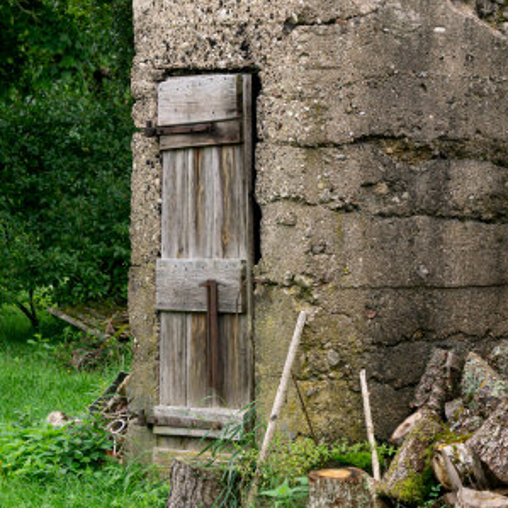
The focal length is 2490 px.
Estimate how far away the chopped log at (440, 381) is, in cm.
1340.3
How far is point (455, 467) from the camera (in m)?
11.898
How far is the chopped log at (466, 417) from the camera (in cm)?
1283.5
